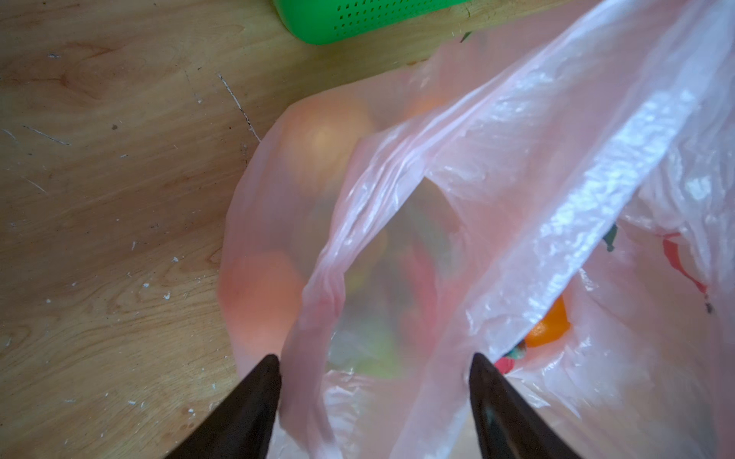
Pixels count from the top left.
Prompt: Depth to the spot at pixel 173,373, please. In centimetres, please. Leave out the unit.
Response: 20.4

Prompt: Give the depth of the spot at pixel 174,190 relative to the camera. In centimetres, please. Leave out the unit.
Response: 21.9

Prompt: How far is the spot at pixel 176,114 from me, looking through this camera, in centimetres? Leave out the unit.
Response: 22.6

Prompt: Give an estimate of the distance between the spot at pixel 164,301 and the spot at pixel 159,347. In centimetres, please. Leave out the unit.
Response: 3.3

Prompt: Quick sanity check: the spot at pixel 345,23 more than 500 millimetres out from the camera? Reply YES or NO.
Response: NO

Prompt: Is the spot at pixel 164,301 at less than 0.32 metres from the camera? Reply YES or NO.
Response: YES

